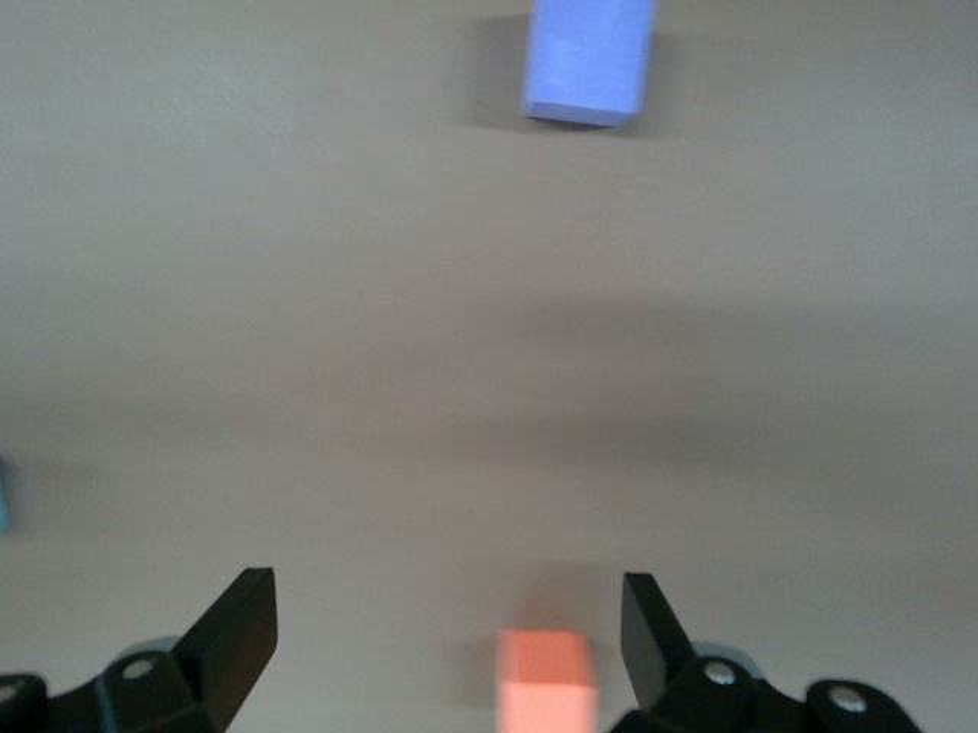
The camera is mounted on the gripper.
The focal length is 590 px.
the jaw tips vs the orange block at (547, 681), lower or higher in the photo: Higher.
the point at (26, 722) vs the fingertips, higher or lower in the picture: Lower.
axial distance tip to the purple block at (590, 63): 177 millimetres.
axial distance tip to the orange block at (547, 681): 250 millimetres.
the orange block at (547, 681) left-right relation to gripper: Right.
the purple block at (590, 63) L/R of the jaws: Right.
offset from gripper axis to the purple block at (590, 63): Right 65 millimetres, up 205 millimetres.
